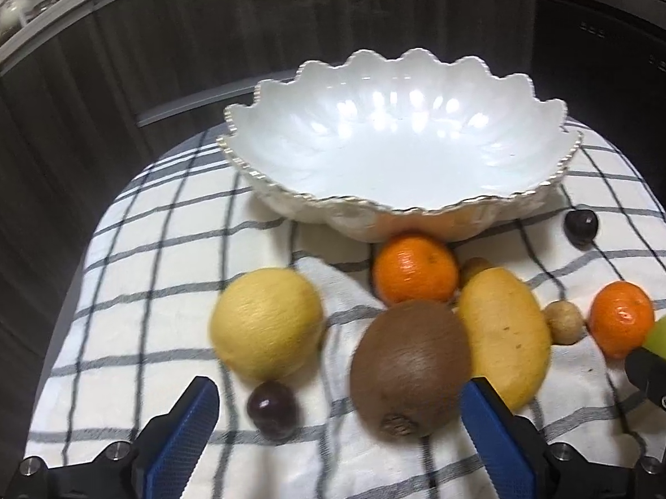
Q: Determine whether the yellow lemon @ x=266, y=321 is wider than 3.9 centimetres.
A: yep
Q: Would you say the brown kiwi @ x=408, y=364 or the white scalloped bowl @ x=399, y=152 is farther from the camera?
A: white scalloped bowl
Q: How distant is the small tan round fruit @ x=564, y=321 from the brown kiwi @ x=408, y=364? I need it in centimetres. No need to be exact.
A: 10
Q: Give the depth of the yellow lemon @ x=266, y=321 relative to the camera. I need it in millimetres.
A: 149
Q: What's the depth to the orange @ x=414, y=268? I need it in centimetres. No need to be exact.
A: 18
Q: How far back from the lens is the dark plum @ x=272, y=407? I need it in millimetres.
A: 151
